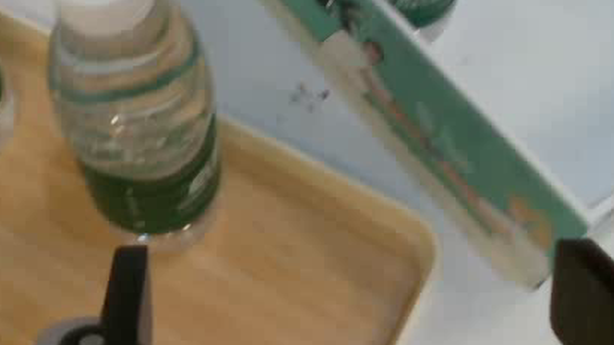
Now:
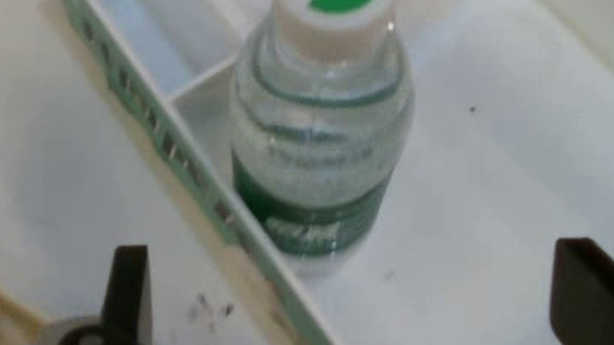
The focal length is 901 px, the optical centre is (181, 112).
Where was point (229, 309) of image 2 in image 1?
[325, 94]
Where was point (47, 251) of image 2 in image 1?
hidden
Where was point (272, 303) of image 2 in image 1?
[366, 82]
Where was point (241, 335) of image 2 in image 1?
[338, 113]
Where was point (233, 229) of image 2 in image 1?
[336, 6]
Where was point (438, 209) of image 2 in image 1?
[507, 10]
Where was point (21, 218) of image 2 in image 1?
hidden
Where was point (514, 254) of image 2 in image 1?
[576, 42]
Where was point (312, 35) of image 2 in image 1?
out of view
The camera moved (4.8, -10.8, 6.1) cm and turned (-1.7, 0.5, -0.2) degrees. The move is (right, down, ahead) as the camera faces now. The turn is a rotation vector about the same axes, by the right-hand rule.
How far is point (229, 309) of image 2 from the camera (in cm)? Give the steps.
Match in image 1: (325, 94)
Lens distortion: small
With the camera's turn undone = (325, 94) rotated by (1.7, -0.5, 0.2) degrees = (317, 68)
Shift in y = 68 - 309 = -241 px
Pixels from centre = 68 - 112 = -44 px
Depth = (focal length · move down - pixels from centre · move ahead) / shift = (901 · (-10.8) - (-44) · 6.1) / (-241) = (-9730.8 - (-268.4)) / (-241) = -9462.4 / (-241) = 39.3 cm
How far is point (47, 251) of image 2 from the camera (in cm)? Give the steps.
Match in image 1: hidden, so can't triangulate
Depth ≈ 41.4 cm
